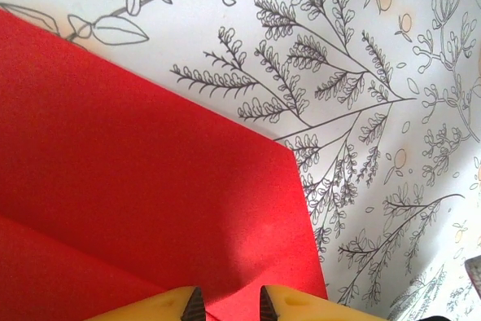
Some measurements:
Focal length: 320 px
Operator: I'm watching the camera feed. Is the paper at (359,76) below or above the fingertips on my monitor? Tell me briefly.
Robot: The paper at (359,76) appears above the fingertips in the image.
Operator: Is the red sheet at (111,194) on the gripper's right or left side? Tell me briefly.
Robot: The red sheet? left.
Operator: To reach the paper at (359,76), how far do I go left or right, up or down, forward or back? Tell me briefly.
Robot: Looks like 4.8 cm right, 5.6 cm up and 5.1 cm forward.
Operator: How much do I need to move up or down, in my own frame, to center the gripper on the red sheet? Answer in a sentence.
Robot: Offset is 3.7 cm up.
